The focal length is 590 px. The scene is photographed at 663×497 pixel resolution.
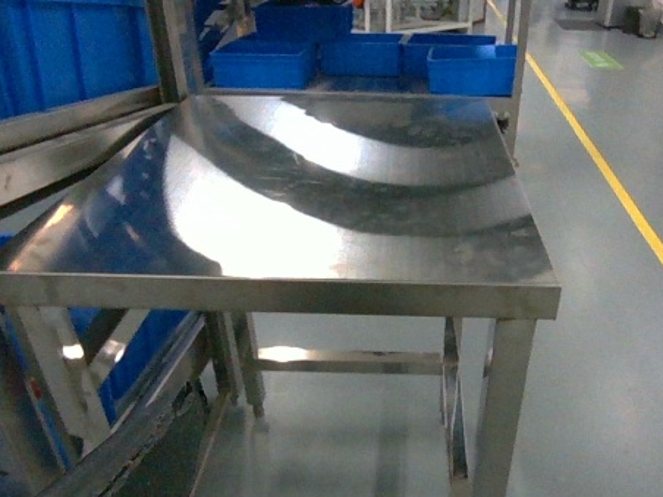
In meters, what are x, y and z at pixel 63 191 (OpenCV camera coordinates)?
(-0.324, -0.069, 0.750)

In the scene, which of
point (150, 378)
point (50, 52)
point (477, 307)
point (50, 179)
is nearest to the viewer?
point (477, 307)

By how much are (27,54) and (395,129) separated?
51.2 centimetres

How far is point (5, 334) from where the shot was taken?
622mm

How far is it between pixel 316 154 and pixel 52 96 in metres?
0.377

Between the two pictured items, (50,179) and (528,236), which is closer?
(528,236)

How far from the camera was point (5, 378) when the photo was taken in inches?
24.47

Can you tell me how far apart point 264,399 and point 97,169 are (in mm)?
889

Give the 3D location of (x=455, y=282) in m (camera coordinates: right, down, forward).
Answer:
(0.112, 0.031, 0.522)

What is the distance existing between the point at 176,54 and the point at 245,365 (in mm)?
685

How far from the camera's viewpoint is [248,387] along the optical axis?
1412mm

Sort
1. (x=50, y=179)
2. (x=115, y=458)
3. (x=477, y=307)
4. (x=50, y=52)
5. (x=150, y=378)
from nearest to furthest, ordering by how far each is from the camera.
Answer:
(x=115, y=458) → (x=477, y=307) → (x=50, y=179) → (x=50, y=52) → (x=150, y=378)

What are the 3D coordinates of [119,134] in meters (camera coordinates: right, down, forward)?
(-0.306, -0.166, 0.891)

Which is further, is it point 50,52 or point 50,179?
point 50,52

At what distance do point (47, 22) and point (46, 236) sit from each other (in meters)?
0.375

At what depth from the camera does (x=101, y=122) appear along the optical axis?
0.905 meters

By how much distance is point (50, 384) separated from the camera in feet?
2.100

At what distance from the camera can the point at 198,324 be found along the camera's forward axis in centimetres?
136.4

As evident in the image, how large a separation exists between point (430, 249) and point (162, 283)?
0.833 feet

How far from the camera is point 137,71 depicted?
3.579 feet

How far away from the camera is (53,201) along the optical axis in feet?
2.382

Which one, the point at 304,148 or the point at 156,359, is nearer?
the point at 304,148

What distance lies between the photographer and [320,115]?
0.998 meters
